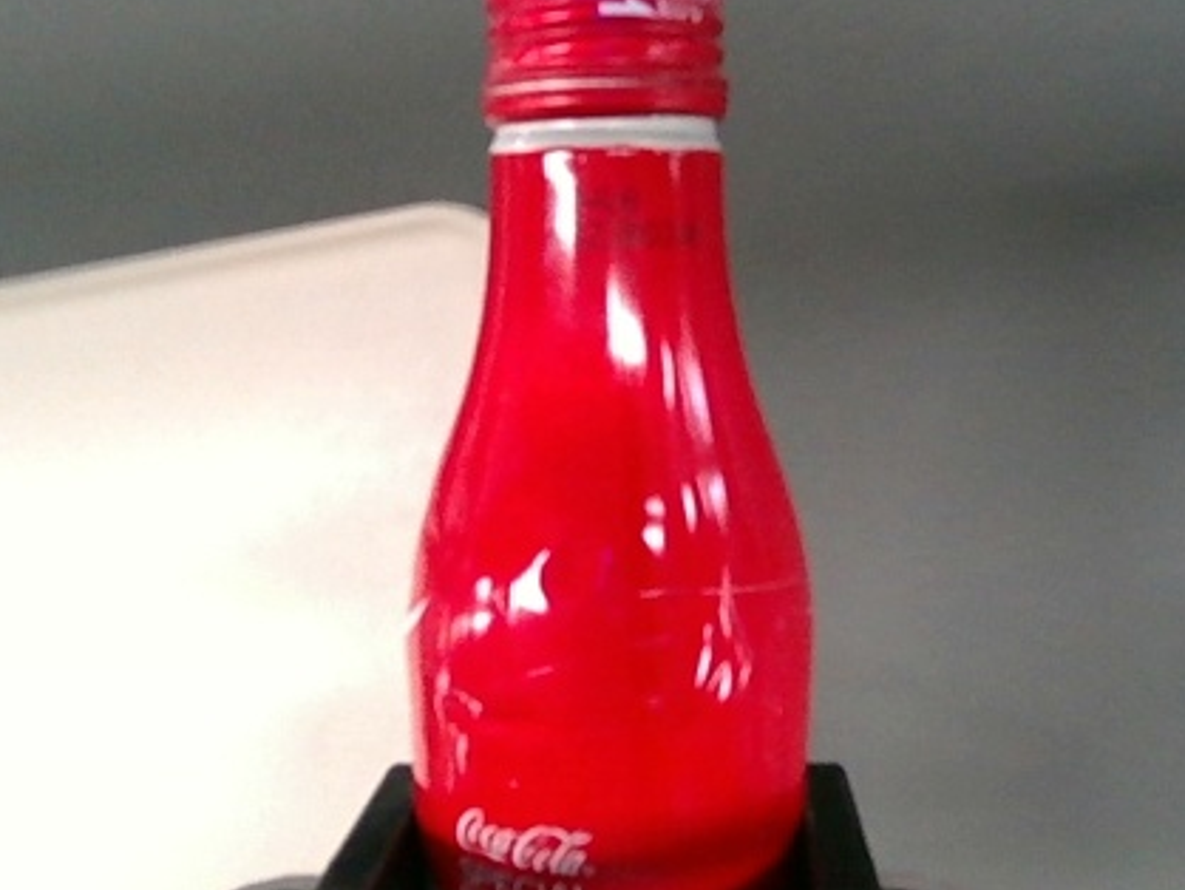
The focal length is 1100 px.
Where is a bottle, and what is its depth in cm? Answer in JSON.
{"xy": [610, 590], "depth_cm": 12.5}
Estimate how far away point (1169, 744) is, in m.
0.326
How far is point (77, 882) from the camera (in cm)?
37.4
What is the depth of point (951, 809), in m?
0.336
